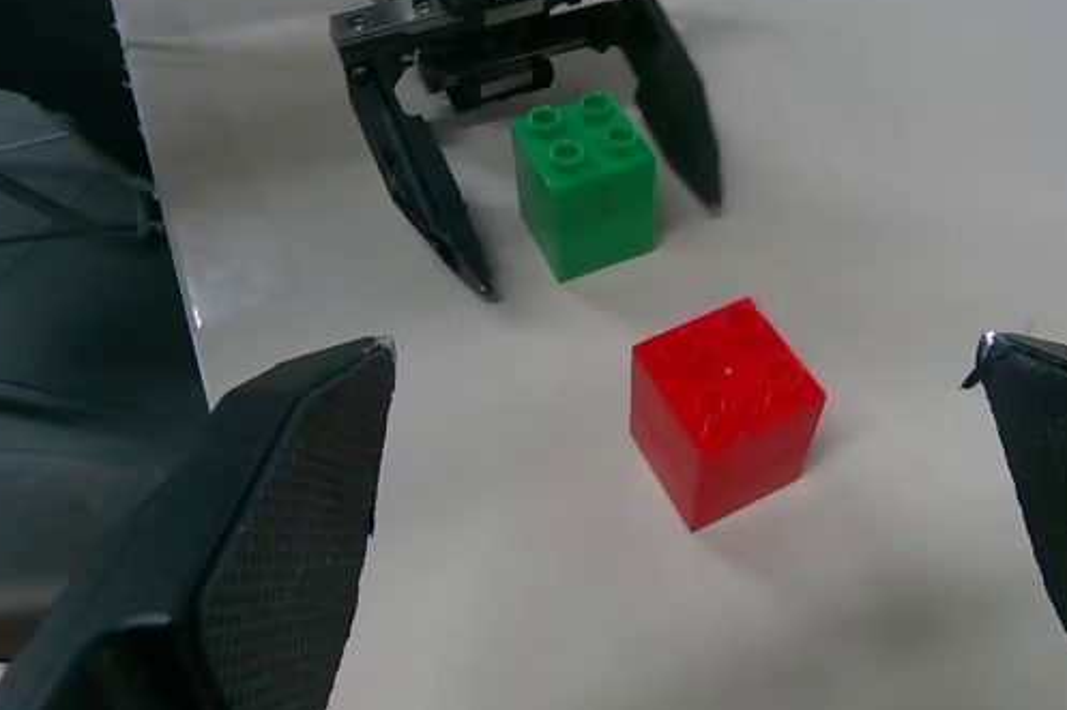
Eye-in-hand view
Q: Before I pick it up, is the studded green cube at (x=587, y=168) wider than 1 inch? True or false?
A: True.
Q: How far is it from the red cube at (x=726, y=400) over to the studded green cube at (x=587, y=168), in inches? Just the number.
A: 3.0
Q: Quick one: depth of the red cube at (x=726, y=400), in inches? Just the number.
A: 6.9
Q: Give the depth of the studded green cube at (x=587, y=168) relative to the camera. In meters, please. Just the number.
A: 0.221
